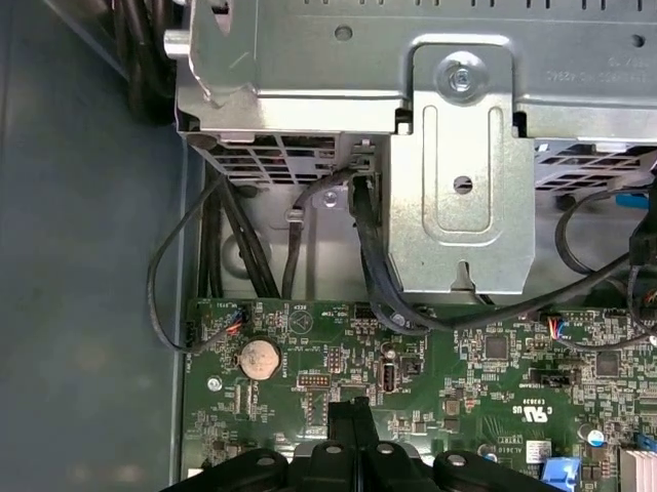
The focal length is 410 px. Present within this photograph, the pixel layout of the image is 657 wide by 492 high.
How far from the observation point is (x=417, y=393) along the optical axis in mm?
210

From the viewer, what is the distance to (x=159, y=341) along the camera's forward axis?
18.7 cm

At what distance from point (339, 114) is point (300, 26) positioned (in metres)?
0.033

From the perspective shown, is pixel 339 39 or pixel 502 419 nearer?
pixel 339 39

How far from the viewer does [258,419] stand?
0.689 feet

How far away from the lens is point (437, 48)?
5.34 inches

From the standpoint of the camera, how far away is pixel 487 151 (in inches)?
5.29

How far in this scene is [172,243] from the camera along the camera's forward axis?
7.85 inches

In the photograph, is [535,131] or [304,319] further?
[304,319]

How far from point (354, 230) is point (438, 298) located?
2.33 inches

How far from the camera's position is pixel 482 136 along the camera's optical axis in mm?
135

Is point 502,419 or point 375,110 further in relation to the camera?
point 502,419

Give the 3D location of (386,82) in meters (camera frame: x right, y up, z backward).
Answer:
(0.020, 0.056, -0.136)

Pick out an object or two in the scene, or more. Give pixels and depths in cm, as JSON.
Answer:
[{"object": "green circuit board", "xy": [461, 369], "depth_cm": 21.1}, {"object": "coin battery", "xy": [258, 358], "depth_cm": 20.6}]

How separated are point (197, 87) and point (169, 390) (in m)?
0.144

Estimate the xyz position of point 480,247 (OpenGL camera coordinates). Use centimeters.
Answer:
(5.0, 0.1, -13.3)

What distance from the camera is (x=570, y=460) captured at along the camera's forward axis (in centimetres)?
19.8

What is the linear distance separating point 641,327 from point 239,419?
206 millimetres
